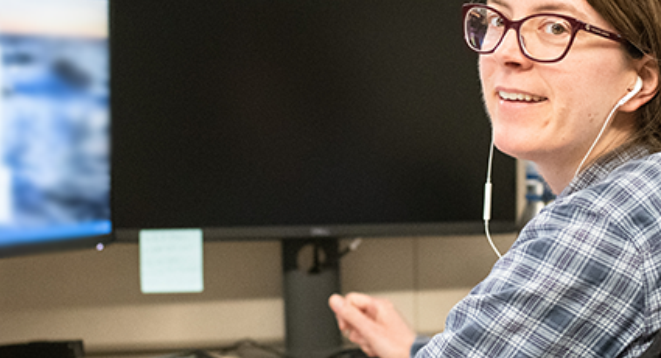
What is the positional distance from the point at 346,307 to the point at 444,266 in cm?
32

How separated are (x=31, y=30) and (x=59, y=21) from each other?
0.15ft

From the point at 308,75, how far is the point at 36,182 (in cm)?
43

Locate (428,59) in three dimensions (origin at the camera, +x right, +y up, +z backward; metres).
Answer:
(0.16, 0.19, -1.51)

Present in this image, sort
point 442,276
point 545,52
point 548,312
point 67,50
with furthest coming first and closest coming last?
point 442,276 → point 67,50 → point 545,52 → point 548,312

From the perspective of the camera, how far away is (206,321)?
163 cm

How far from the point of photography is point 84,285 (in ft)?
5.25

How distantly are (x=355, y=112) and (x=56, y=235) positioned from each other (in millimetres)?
479

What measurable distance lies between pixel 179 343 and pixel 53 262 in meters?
0.24

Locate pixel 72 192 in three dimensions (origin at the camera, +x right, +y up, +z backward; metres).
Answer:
(-0.38, -0.02, -1.43)

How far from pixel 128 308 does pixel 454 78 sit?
0.65 metres

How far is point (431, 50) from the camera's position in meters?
1.51

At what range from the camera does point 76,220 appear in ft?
4.71

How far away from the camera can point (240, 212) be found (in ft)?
4.92

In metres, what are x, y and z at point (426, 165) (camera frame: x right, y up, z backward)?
(0.15, 0.02, -1.52)

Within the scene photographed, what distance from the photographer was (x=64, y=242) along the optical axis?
1.42m

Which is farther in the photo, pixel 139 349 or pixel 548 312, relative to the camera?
pixel 139 349

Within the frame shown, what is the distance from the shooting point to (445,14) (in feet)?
4.94

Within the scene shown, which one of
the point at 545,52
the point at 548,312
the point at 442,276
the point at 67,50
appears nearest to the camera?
the point at 548,312

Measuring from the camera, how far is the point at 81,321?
160 centimetres

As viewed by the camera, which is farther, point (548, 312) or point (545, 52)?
point (545, 52)

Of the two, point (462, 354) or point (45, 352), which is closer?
point (462, 354)

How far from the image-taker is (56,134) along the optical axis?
55.4 inches
